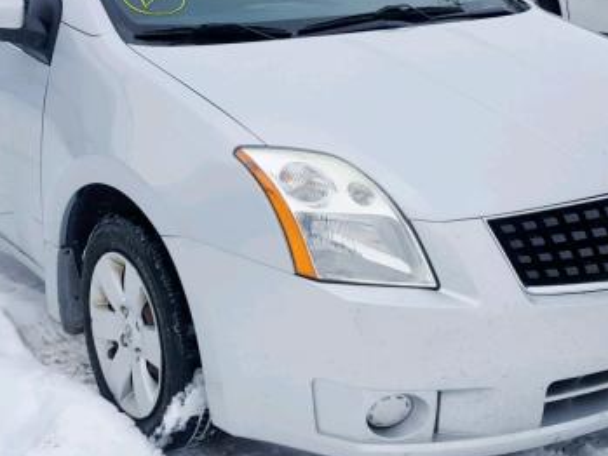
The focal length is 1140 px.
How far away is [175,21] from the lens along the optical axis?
10.7ft

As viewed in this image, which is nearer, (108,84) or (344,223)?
(344,223)

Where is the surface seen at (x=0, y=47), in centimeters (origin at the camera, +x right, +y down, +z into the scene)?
(-97, -58, 362)

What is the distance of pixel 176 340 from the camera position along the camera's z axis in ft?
9.42

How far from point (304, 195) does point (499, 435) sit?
0.71 metres

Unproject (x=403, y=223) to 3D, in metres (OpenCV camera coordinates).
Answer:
(0.22, -0.01, 2.59)

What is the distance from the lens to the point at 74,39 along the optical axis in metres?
3.26

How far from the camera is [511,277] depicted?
258cm

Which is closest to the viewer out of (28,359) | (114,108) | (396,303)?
(396,303)

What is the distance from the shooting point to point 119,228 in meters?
3.03

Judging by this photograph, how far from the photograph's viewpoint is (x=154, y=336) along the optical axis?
3.00 metres

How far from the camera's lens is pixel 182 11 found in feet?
10.9

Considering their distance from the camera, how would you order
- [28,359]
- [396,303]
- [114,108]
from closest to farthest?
1. [396,303]
2. [114,108]
3. [28,359]

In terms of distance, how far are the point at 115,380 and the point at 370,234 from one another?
1.00 m

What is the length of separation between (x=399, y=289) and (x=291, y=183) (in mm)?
353

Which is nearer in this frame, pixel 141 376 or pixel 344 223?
pixel 344 223

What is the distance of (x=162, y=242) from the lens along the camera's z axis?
290cm

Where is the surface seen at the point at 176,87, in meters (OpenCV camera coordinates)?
(-0.33, -0.36, 2.91)

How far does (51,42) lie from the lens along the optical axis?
3341mm

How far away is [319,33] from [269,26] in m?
0.15

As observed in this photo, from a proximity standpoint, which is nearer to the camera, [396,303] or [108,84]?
[396,303]

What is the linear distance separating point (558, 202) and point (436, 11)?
48.3 inches

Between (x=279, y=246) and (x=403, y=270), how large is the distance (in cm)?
29
